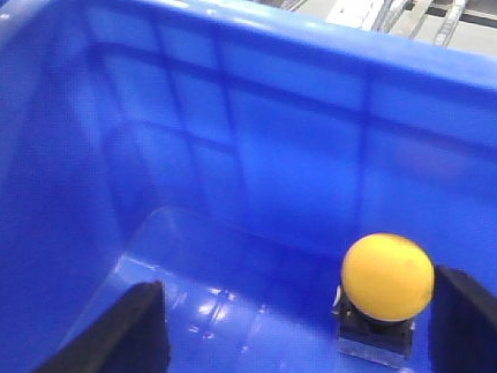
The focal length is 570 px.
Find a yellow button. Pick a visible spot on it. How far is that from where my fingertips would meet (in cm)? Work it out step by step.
Where the fingertips would meet: at (301, 318), depth ~ 11.7 cm
Yellow button: at (386, 268), depth ~ 23.7 cm
Forward = object depth - fingertip depth = 23.7 - 11.7 = 12.0 cm
Right of the fingertips ~ 3.9 cm
Down from the fingertips ~ 1.2 cm
Distance = sqrt(forward**2 + right**2 + down**2) = sqrt(12.0**2 + 3.9**2 + 1.2**2) = 12.7 cm
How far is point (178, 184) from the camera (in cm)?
32.7
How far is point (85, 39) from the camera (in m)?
0.249
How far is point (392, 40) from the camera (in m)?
0.206
